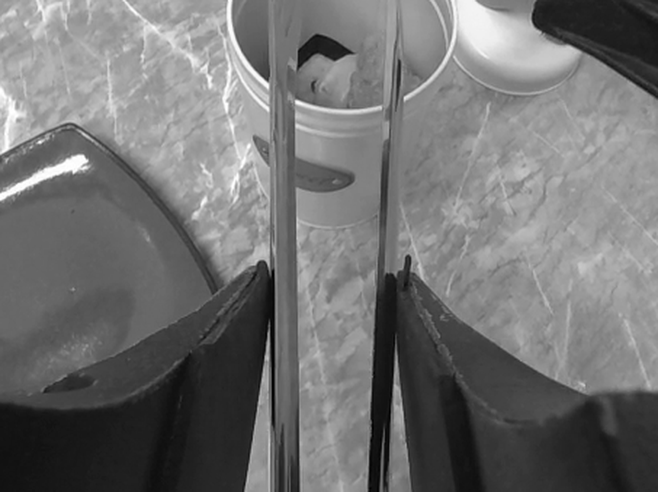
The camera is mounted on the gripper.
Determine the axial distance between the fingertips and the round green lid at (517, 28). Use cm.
29.3

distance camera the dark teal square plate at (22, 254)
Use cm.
34.3

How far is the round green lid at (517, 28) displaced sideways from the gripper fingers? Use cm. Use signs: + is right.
+12.2

